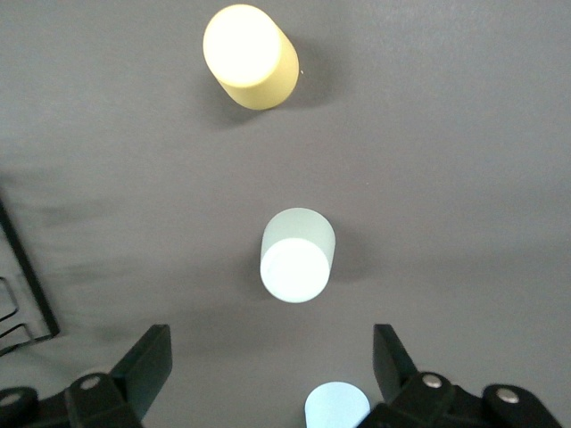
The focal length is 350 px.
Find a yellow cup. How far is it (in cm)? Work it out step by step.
Location: (251, 56)
Edge pixels: (217, 81), (283, 32)
Apparent span = sqrt((283 - 217)^2 + (81 - 32)^2) = 82 px
Physical span: about 6.1 cm
Distance from the camera = focal length * physical span / apparent span = 350 * 6.1 / 82 = 26.0 cm
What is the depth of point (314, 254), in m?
0.278
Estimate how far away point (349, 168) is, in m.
0.345
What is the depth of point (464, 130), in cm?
33.2
